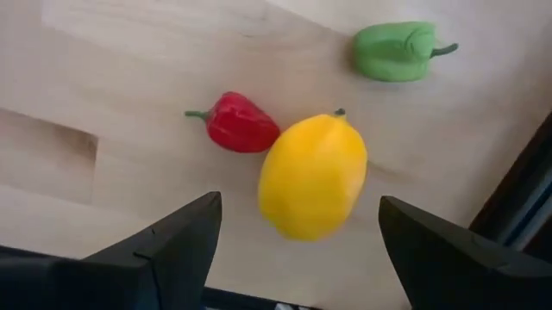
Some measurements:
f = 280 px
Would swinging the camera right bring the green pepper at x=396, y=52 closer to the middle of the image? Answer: Yes.
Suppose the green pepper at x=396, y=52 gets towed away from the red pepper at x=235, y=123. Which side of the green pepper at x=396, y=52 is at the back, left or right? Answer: Left.
